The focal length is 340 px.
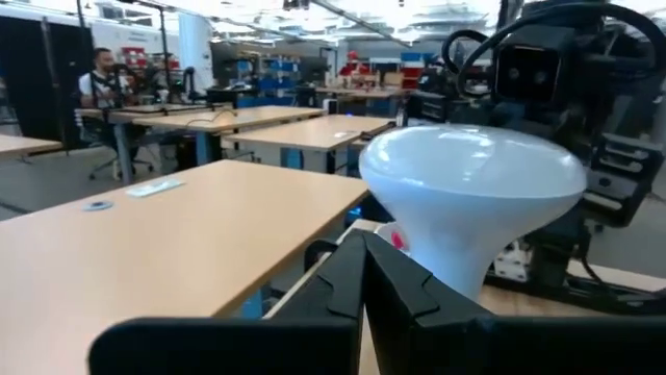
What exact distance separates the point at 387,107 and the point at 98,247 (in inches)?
159.52

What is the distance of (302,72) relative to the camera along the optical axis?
5.11 meters

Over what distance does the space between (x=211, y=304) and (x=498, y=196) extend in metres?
0.52

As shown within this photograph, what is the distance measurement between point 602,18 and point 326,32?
5.58 m

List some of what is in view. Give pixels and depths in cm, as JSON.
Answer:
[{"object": "bulb", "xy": [470, 203], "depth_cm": 13.4}]

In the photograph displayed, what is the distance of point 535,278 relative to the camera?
1.870 feet

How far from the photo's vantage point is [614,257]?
2.25 meters

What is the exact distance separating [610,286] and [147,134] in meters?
3.32

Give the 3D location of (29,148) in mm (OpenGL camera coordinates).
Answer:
(-1502, 204, -1638)

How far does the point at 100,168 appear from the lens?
3.60m

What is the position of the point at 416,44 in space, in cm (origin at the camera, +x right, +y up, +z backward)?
(125.0, 222.8, -513.2)

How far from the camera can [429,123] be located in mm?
298

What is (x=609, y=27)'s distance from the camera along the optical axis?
0.23m

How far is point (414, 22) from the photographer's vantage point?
503.7 centimetres

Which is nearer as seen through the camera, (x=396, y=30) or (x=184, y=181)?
(x=184, y=181)

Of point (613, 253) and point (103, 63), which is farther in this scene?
point (103, 63)

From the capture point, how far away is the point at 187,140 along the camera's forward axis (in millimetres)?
3025

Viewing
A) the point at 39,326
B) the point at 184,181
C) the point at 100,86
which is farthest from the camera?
the point at 100,86
